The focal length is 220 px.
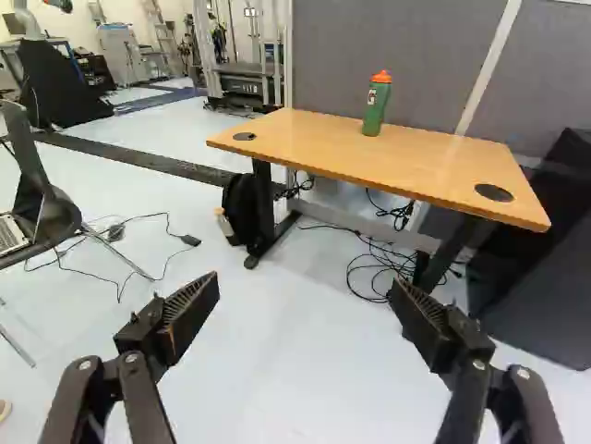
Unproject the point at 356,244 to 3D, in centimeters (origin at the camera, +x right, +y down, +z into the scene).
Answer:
(33.8, 8.7, 139.3)

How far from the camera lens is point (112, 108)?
3316mm

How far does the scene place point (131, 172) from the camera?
2027 mm

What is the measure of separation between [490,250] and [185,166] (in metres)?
2.439

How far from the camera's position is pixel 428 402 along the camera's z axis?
2.590ft

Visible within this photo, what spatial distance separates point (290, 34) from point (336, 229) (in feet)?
3.495

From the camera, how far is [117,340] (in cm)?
10.5

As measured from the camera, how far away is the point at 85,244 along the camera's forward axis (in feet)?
4.376

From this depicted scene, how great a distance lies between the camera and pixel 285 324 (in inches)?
39.67

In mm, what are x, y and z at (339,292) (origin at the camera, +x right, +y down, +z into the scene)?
(184, 318, 1129)

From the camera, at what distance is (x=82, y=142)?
8.395 feet

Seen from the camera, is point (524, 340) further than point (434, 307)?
Yes

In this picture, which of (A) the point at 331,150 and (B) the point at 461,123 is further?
(B) the point at 461,123

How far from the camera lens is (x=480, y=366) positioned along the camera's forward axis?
0.335 feet

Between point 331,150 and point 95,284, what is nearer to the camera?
point 331,150

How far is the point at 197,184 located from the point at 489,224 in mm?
2066

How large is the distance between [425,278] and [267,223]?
83.8cm

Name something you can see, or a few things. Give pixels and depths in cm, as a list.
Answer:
- black backpack (241, 210): 120.1 cm
